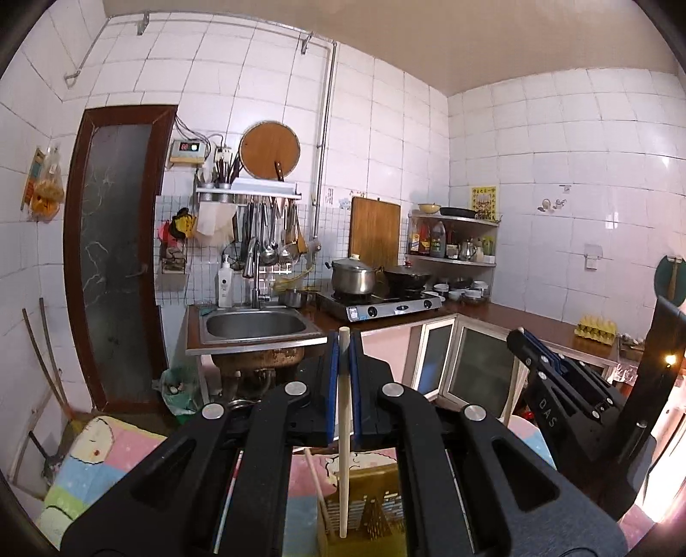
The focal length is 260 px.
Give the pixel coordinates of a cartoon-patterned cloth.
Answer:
(98, 462)

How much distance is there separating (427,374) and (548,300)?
3.426 ft

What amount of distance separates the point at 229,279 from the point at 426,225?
4.923 feet

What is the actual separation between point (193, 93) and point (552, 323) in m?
2.675

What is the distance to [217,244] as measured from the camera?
49.66 inches

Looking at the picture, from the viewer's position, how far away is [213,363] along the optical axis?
3.298 feet

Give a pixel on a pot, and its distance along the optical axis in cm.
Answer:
(353,278), 135.8 cm

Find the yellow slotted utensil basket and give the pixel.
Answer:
[372, 510]

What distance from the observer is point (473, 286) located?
75.26 inches

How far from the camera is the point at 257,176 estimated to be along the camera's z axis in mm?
1365

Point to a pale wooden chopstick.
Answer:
(343,471)

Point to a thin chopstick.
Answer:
[510, 403]

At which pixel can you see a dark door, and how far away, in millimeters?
(116, 256), 1038 millimeters

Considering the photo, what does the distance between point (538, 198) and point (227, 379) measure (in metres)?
2.481

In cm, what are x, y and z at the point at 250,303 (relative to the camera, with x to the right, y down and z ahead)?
(-52.4, 17.2, 143.3)

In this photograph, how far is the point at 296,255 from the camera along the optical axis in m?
1.505

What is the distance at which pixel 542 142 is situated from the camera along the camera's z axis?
4.619 feet

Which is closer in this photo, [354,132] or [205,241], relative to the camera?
[205,241]

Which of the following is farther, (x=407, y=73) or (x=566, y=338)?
(x=407, y=73)

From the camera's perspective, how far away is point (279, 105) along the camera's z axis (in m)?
1.364

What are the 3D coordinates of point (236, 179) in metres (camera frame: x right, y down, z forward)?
(-0.574, -0.505, 1.290)

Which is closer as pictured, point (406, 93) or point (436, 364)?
point (436, 364)

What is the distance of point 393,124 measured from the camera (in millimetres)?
1824
